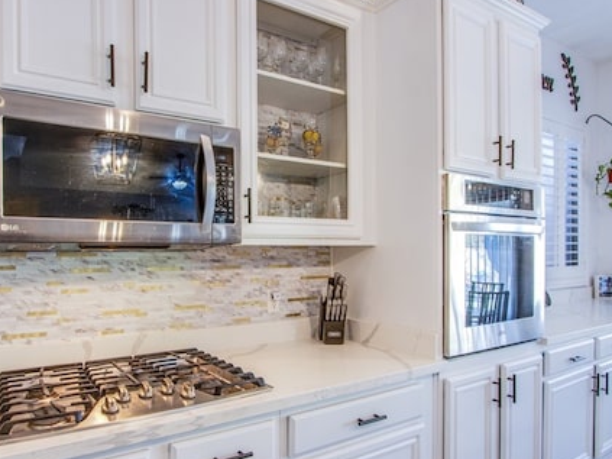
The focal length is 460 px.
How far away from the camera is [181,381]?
1.37m

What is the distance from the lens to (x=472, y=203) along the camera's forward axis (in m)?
2.03

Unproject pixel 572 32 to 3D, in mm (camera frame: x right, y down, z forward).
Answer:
(2000, -1492, 3920)

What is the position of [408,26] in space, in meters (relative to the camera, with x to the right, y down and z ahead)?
(0.41, -0.84, 2.04)

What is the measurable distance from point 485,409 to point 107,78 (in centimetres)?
193

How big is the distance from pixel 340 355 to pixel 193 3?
144cm

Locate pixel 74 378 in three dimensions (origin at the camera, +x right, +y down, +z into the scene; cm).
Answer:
(-74, 47, 135)

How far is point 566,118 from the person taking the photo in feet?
13.6

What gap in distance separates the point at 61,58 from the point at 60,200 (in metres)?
0.43

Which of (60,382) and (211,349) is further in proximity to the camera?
(211,349)

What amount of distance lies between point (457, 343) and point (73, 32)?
177 cm

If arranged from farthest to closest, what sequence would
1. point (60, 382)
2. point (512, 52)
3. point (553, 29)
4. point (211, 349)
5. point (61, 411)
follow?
point (553, 29) > point (512, 52) > point (211, 349) > point (60, 382) > point (61, 411)

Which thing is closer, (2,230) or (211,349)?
(2,230)

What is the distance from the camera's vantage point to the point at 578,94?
4.27 metres

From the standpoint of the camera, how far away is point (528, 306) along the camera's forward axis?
7.50 feet

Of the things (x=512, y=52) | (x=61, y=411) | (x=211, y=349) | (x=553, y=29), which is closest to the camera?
(x=61, y=411)

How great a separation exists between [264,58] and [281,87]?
0.13 m

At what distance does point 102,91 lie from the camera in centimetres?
139

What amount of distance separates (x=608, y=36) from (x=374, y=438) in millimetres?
3893

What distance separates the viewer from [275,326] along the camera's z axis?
213 centimetres

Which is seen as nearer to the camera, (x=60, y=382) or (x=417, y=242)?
(x=60, y=382)

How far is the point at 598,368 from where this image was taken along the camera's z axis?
271 cm

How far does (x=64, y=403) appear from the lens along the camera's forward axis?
3.72 feet
